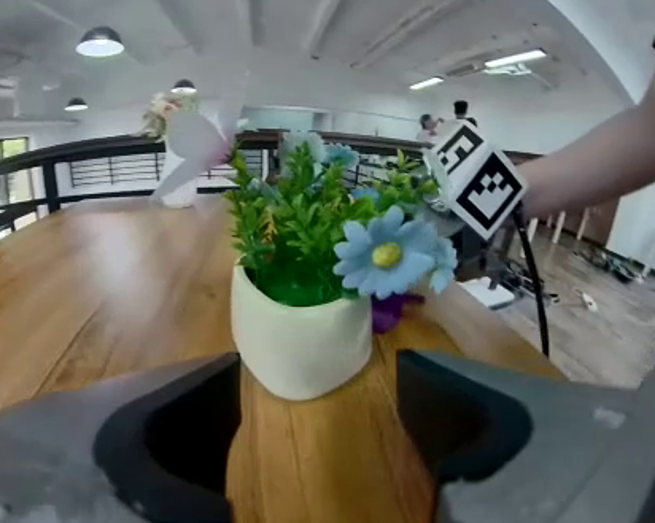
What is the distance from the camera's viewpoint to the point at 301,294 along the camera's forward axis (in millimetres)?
171

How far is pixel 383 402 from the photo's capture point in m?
0.170

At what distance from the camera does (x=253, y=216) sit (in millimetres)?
150

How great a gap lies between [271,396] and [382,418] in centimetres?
8.2

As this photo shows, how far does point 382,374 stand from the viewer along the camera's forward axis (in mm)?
193

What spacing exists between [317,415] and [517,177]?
0.256 metres

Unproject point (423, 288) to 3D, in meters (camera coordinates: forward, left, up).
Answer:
(0.314, -0.129, -0.038)

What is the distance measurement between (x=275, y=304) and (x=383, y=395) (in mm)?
111

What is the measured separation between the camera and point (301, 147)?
6.01 inches

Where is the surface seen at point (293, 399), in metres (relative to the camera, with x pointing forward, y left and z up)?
(0.167, 0.024, -0.103)

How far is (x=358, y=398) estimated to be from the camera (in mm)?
173

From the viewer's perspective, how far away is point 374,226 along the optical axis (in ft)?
0.407

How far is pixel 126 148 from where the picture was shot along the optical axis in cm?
67.5

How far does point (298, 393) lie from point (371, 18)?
5.243 m

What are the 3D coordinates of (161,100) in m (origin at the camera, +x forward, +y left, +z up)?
(0.417, 0.396, 0.372)

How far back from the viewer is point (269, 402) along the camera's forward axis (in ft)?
0.537

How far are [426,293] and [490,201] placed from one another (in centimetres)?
15.1
